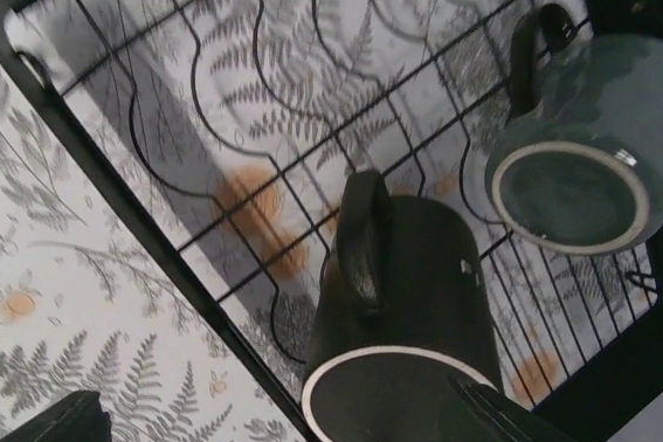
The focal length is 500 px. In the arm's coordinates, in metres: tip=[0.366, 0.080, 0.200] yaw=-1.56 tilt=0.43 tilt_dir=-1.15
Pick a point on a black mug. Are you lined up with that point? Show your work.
Black mug: pixel (401, 335)
Where the gripper would land: (149, 212)
Offset right in the image ≈ 0.075 m
Offset up in the image ≈ -0.030 m
Image right, in the arm's axes = (cos(yaw), sin(yaw)) = (cos(-1.56), sin(-1.56)) = (0.011, -1.000)
Image up, in the arm's axes = (-sin(yaw), cos(yaw)) = (1.000, 0.011)
Move = offset right * image right + offset up * image up = 0.075 * (0.011, -1.000) + (-0.030) * (1.000, 0.011) = (-0.029, -0.075) m
New position = tip + move = (0.366, 0.080) + (-0.029, -0.075) = (0.337, 0.005) m
Distance to move = sqrt((-0.029)^2 + (-0.075)^2) = 0.080 m
Lined up (within 0.02 m)? 0.080 >= 0.02, so no
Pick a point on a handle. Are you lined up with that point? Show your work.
Handle: pixel (366, 204)
Where the gripper would land: (149, 212)
Offset right in the image ≈ 0.083 m
Offset up in the image ≈ 0.012 m
Image right, in the arm's axes = (cos(yaw), sin(yaw)) = (cos(-1.56), sin(-1.56)) = (0.011, -1.000)
Image up, in the arm's axes = (-sin(yaw), cos(yaw)) = (1.000, 0.011)
Move = offset right * image right + offset up * image up = 0.083 * (0.011, -1.000) + 0.012 * (1.000, 0.011) = (0.013, -0.083) m
New position = tip + move = (0.366, 0.080) + (0.013, -0.083) = (0.379, -0.003) m
Distance to move = sqrt(0.013^2 + (-0.083)^2) = 0.084 m
Lined up (within 0.02 m)? 0.084 >= 0.02, so no
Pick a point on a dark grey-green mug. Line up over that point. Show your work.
Dark grey-green mug: pixel (594, 150)
Where the gripper would land: (149, 212)
Offset right in the image ≈ 0.184 m
Offset up in the image ≈ 0.033 m
Image right, in the arm's axes = (cos(yaw), sin(yaw)) = (cos(-1.56), sin(-1.56)) = (0.011, -1.000)
Image up, in the arm's axes = (-sin(yaw), cos(yaw)) = (1.000, 0.011)
Move = offset right * image right + offset up * image up = 0.184 * (0.011, -1.000) + 0.033 * (1.000, 0.011) = (0.035, -0.184) m
New position = tip + move = (0.366, 0.080) + (0.035, -0.184) = (0.401, -0.104) m
Distance to move = sqrt(0.035^2 + (-0.184)^2) = 0.187 m
Lined up before the move (within 0.02 m)? 0.187 >= 0.02, so no
